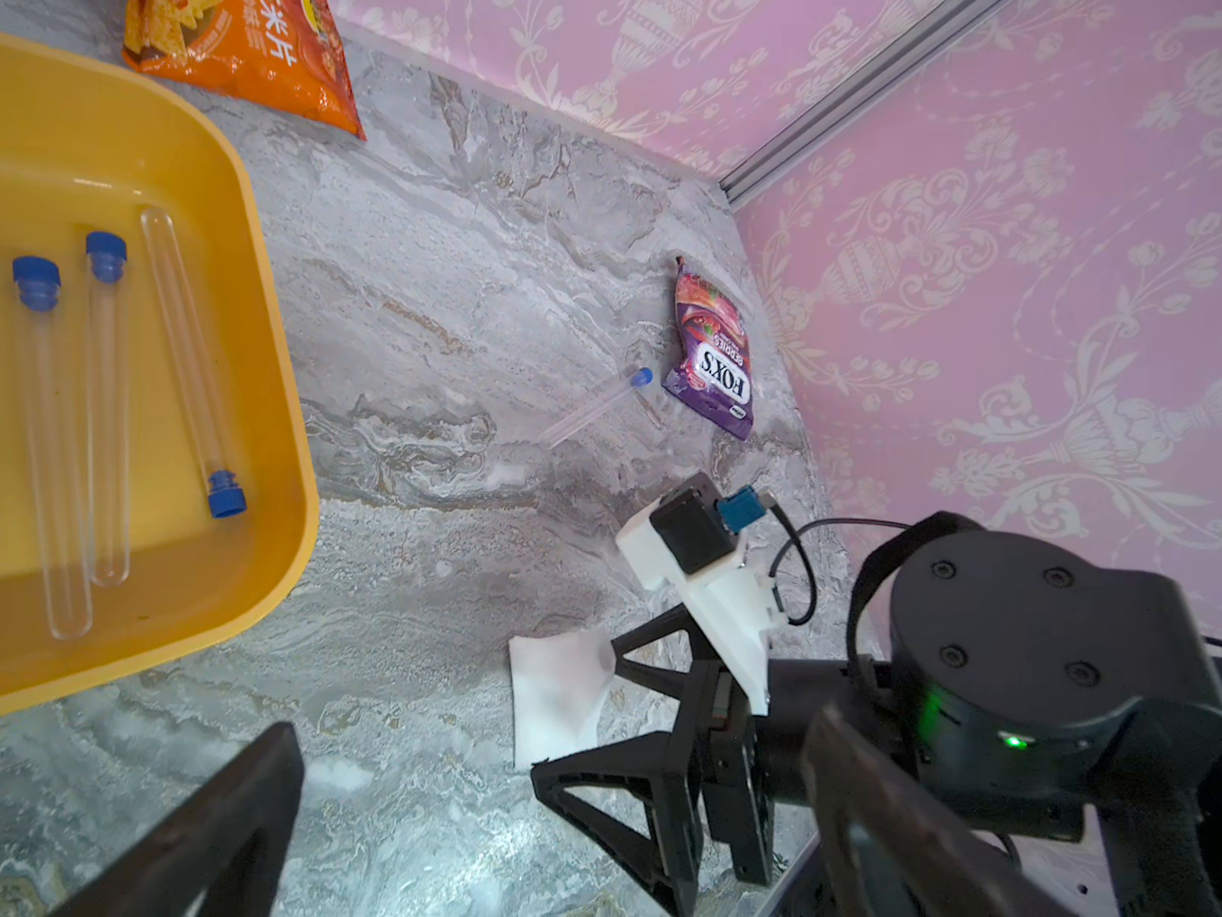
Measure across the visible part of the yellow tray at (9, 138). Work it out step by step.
True span ≈ 24.4 cm
Edge pixels: (73, 56), (73, 691)
Span in the image = 691 - 56 = 635 px
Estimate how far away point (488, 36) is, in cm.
47.6
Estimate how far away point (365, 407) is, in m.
0.33
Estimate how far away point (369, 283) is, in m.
0.36
